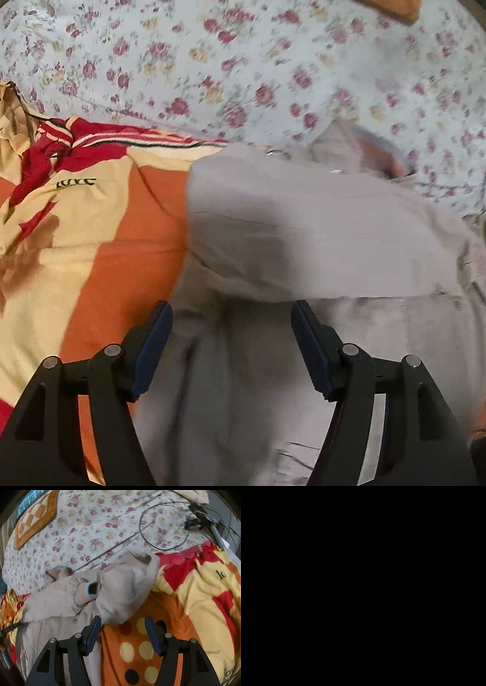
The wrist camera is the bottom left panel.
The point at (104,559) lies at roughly 324 mm from the camera.
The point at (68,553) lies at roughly 302 mm from the camera.
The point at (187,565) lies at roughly 177 mm from the camera.
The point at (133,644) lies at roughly 157 mm from the camera.
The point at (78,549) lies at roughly 300 mm from the camera.
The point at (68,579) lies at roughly 249 mm from the camera.
